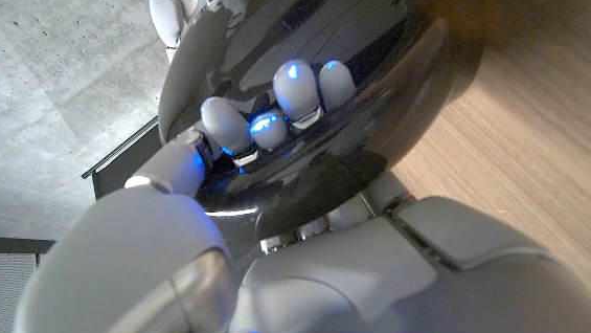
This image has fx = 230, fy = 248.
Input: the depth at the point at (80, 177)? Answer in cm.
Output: roughly 108.7 cm
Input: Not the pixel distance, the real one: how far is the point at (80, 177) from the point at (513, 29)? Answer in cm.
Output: roughly 151.6 cm
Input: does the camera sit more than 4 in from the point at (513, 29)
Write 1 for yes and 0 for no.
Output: 1
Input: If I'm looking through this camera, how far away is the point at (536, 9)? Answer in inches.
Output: roughly 4.9 in
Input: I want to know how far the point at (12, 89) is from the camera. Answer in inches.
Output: roughly 28.1 in
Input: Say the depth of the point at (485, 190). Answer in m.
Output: roughly 0.221 m
